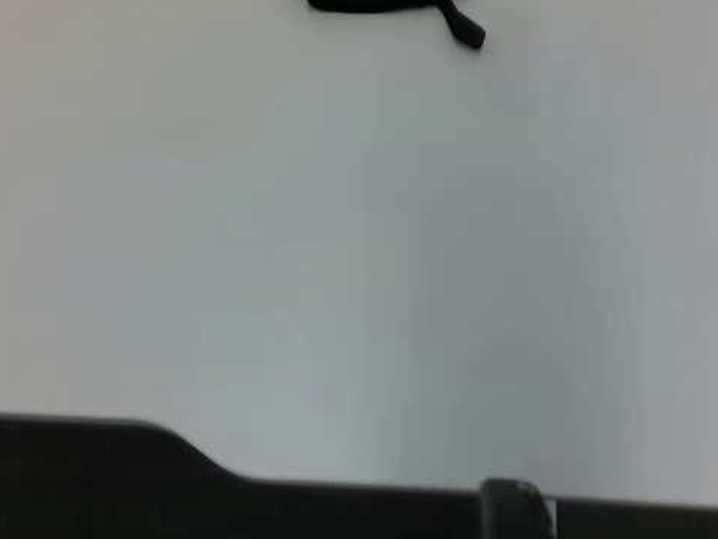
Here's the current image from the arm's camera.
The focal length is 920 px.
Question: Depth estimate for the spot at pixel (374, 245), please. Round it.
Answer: approx. 19 inches

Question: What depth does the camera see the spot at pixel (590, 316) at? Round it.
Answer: approx. 19 inches

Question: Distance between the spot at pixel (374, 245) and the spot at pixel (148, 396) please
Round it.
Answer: approx. 5 inches

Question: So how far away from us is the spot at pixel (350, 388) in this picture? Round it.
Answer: approx. 18 inches

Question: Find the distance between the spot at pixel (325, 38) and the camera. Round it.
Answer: approx. 21 inches

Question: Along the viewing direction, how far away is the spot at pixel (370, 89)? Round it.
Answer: approx. 20 inches

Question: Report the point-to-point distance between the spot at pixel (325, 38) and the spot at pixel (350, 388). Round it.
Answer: approx. 8 inches

